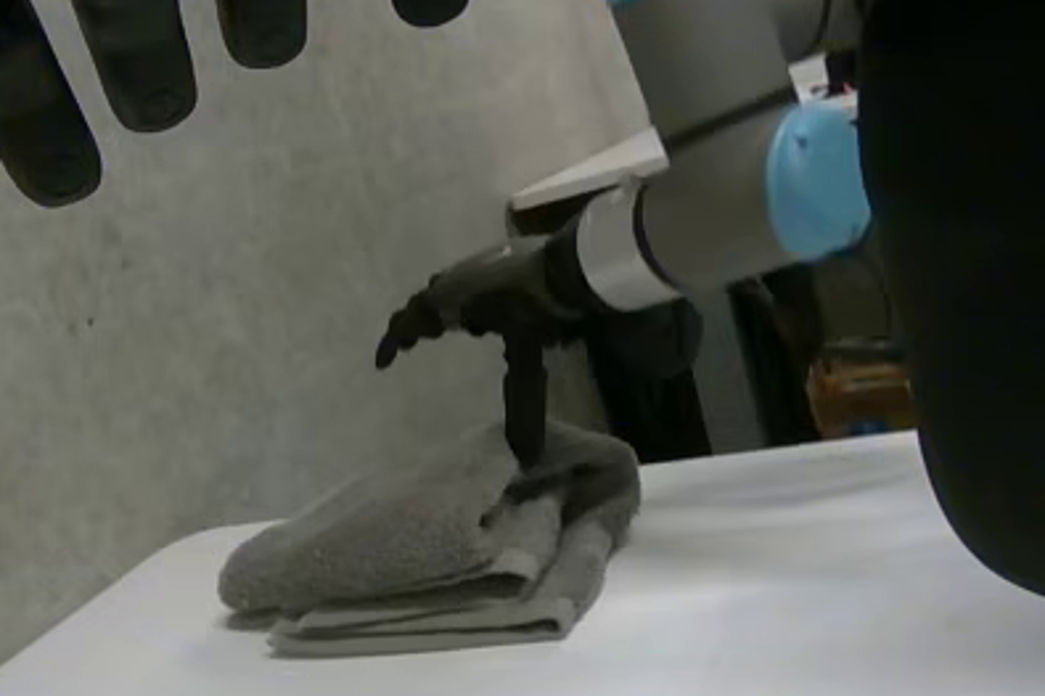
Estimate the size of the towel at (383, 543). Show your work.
True size ≈ 25.9 cm
Edges: (230, 557), (628, 523)
Size in pixels = √((628 - 230)² + (557 - 523)²) = 399 px
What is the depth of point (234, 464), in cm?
104.5
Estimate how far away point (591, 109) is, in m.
2.27
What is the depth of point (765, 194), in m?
0.47
